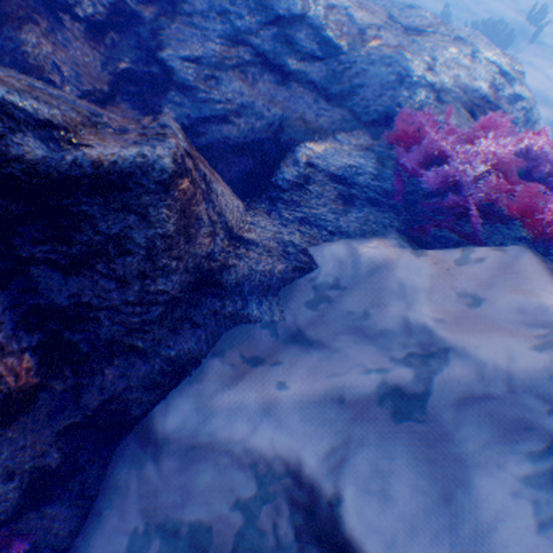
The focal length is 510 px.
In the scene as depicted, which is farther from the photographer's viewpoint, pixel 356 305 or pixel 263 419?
pixel 356 305

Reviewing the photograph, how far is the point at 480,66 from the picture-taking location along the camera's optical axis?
5.99 meters

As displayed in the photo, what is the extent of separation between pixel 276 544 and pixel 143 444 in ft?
4.13

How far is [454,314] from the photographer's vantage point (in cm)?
351

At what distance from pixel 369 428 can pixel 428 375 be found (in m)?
0.48

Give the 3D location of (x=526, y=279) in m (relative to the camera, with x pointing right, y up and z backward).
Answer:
(1.67, 0.00, -3.58)

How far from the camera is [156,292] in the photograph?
3.67m

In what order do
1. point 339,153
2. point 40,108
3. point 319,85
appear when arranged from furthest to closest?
point 319,85, point 339,153, point 40,108

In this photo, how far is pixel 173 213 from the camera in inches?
138

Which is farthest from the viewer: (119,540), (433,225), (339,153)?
(339,153)

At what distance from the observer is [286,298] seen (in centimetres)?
412

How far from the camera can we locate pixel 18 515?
12.4 ft

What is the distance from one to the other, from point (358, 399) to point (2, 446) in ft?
7.74

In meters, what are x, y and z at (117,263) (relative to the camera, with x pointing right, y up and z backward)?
(-1.10, 0.10, -3.49)

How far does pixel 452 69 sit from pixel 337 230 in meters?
2.73

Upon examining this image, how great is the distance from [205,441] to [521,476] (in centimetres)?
201

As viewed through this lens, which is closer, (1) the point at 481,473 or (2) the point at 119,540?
(1) the point at 481,473

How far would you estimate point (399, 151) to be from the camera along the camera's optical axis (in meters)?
4.65

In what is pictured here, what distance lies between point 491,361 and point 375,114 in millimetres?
2879

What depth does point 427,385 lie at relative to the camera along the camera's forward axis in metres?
3.19

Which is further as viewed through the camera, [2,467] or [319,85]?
[319,85]

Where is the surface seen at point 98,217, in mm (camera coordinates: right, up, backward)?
(-1184, 405, -3314)

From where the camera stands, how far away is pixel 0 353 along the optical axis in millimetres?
3198
